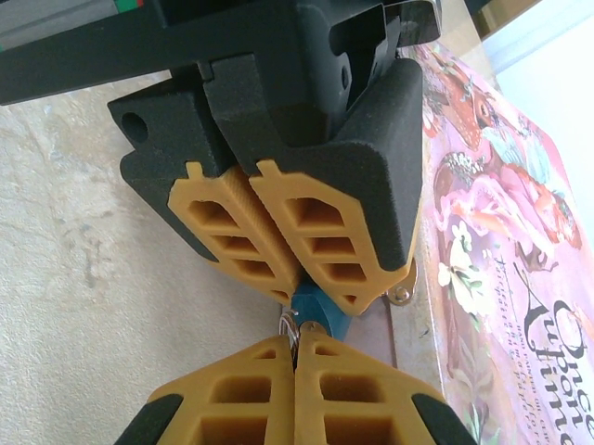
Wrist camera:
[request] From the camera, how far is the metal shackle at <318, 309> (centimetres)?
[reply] ~9.7 cm
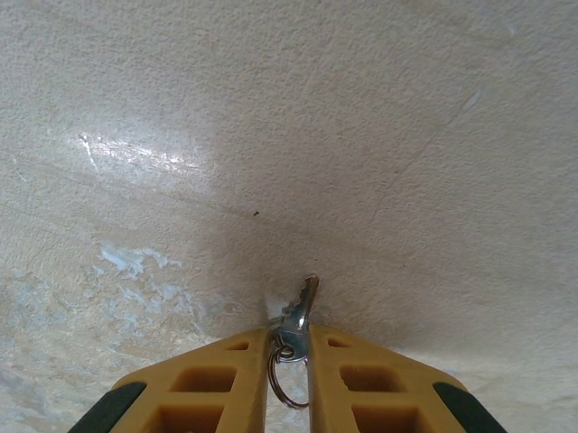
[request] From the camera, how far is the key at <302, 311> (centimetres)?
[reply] ~8.9 cm
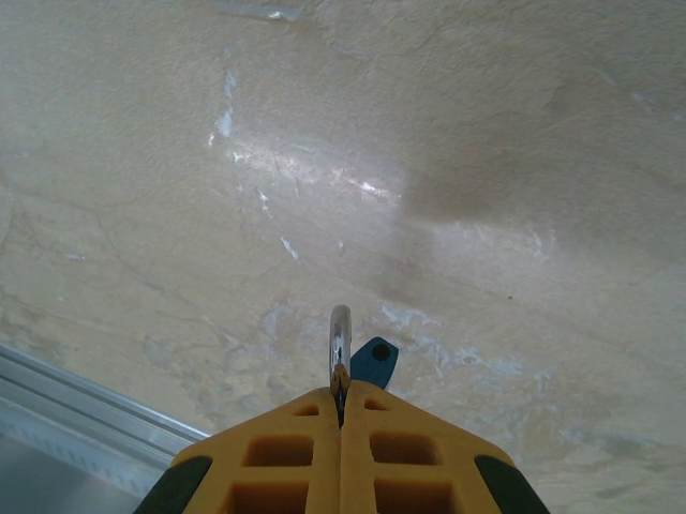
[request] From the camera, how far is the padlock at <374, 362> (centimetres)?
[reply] ~10.8 cm
